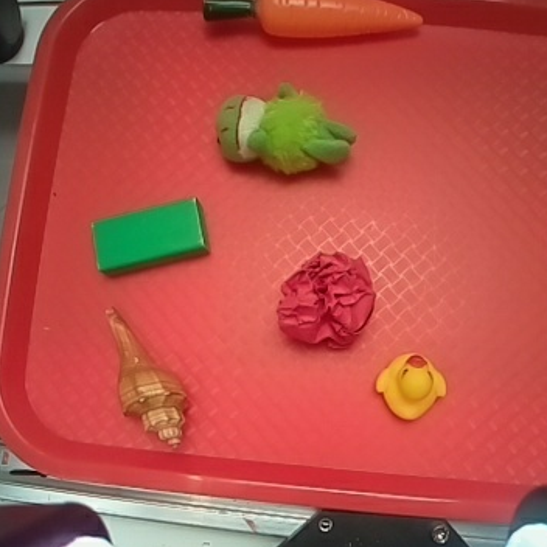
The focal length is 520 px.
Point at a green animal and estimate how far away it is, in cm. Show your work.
Position in the image: (285, 132)
Opposite edges: (219, 145), (328, 119)
Apparent size = √((328 − 219)² + (145 − 119)²) = 112 px
Real size ≈ 6.3 cm
Depth = focal length × real size ÷ apparent size = 520 × 6.3 ÷ 112 = 29.2 cm
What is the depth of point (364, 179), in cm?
30.1
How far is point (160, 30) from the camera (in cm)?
31.6
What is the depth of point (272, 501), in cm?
27.5
